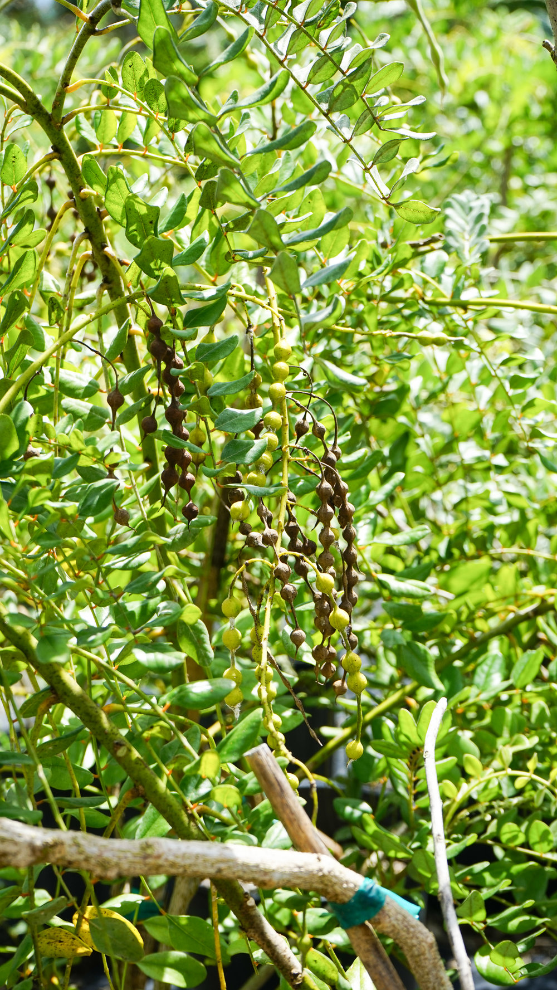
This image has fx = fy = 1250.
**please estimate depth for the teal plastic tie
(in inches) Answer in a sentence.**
The estimated depth of the teal plastic tie from the camera is 30.5 inches.

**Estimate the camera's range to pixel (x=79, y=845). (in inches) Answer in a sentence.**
The depth of pixel (x=79, y=845) is 27.5 inches.

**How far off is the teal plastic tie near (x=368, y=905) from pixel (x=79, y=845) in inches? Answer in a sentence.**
The real-world distance between pixel (x=79, y=845) and the teal plastic tie near (x=368, y=905) is approximately 7.6 inches.

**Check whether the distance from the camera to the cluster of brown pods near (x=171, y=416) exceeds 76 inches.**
No

